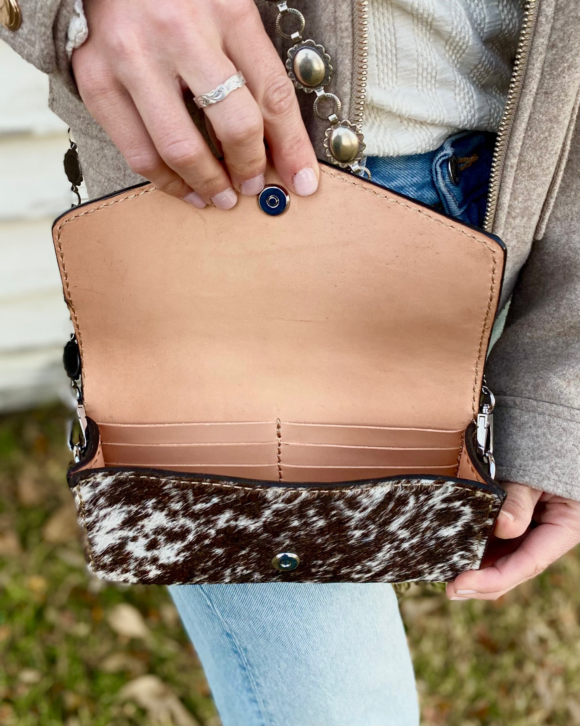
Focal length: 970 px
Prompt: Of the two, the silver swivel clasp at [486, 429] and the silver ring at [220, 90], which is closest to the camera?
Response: the silver ring

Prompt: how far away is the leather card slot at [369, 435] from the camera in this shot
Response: approx. 18.1 in

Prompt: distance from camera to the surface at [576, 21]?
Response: approx. 16.8 in

